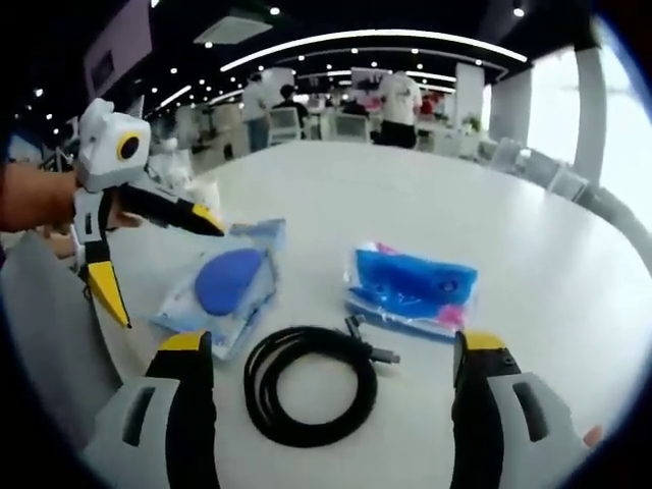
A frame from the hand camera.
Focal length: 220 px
Operator: From the camera's viewpoint, is the spot at pixel <445, 83> closer in than the table seen at <489, 215>? True or false?
Robot: false
Operator: From the camera's viewpoint, is the spot at pixel <387, 369> closer in than the spot at pixel <312, 105>? True or false?
Robot: true
Operator: From the camera's viewpoint, is the spot at pixel <471, 341> closer in than the spot at pixel <241, 406>? True or false?
Robot: true
Operator: From the camera's viewpoint, is the spot at pixel <470, 151> closer in than the spot at pixel <216, 120>? True or false?
Robot: true
